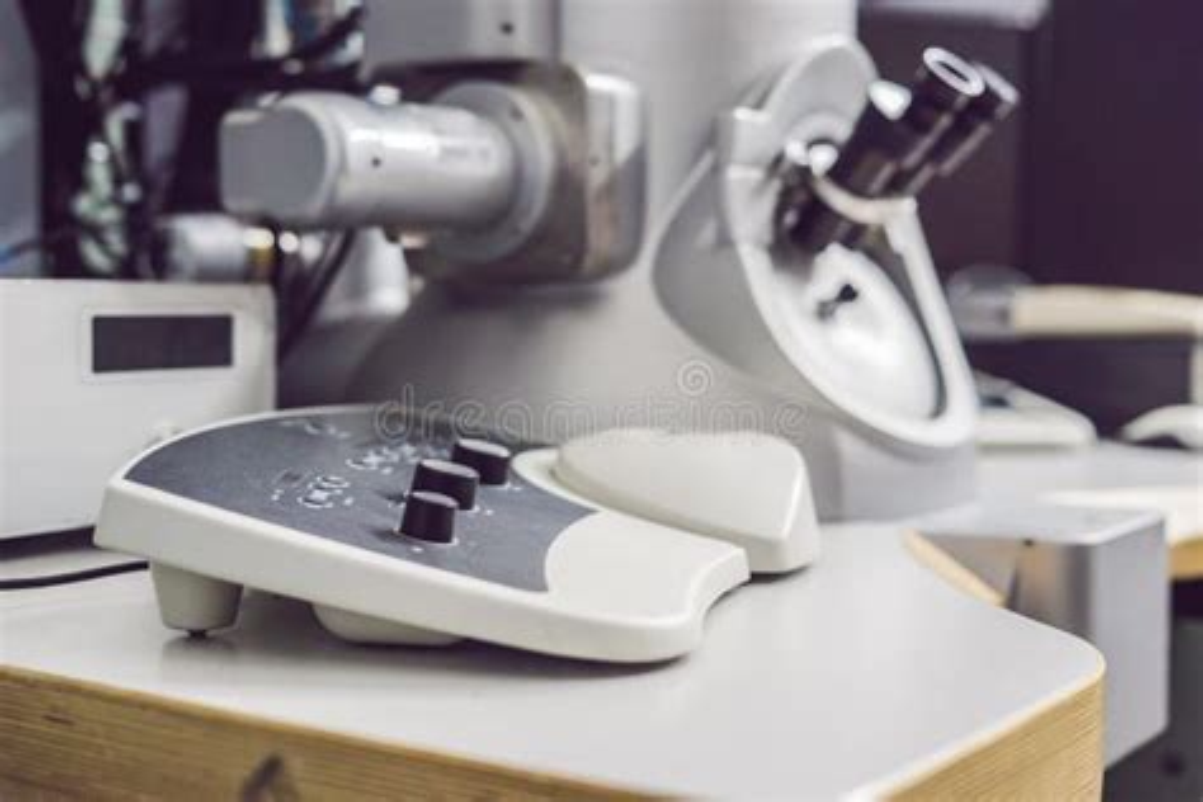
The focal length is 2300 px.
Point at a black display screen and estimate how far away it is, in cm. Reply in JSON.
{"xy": [161, 343], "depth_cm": 136.3}
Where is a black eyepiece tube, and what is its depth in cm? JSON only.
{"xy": [887, 145], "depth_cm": 143.8}
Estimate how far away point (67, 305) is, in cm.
129.7
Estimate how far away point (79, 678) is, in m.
1.041
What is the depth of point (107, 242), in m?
1.723
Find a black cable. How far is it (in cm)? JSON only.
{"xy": [318, 290], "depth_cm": 166.3}
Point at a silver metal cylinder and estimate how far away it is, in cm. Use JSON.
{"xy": [366, 163], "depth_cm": 130.7}
